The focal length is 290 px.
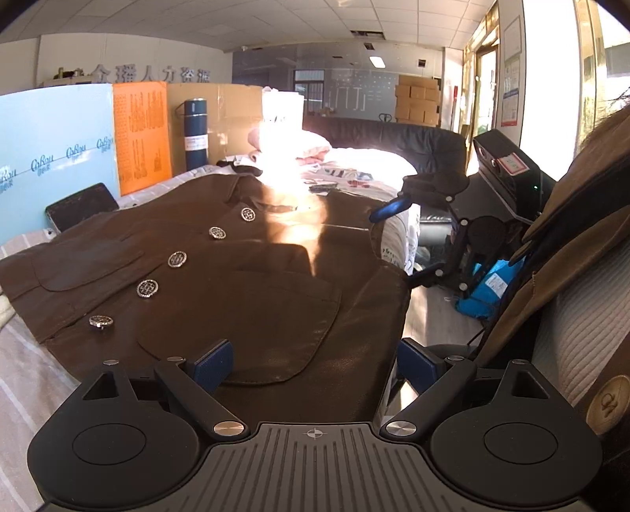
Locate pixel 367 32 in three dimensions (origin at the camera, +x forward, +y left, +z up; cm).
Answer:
(361.4, -84.9, 390.6)

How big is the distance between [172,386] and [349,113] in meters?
6.194

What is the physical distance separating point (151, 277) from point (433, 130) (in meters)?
1.979

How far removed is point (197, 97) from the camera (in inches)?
26.72

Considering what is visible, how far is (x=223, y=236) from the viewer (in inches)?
12.36

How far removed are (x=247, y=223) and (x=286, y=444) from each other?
0.316 m

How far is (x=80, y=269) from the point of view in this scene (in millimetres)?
235

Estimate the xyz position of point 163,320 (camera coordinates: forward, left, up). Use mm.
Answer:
(196, 113, -37)

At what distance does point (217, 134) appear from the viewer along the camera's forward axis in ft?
2.612

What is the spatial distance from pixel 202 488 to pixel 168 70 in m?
5.574

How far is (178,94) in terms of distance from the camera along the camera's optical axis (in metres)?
0.621

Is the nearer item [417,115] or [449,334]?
[449,334]

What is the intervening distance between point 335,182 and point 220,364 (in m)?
0.555

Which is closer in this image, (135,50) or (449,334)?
(449,334)

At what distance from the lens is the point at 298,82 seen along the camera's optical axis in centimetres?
513.0

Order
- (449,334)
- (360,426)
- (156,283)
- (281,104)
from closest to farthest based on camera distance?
(360,426), (156,283), (281,104), (449,334)

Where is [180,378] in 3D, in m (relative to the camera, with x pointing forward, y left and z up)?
(0.080, 0.042, -0.033)

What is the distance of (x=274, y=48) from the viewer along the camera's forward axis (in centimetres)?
476.9

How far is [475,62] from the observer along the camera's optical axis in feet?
9.603

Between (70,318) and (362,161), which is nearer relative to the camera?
(70,318)

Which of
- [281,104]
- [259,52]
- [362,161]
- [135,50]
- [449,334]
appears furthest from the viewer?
[259,52]

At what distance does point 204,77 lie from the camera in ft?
14.574

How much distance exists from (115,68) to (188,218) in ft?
15.190
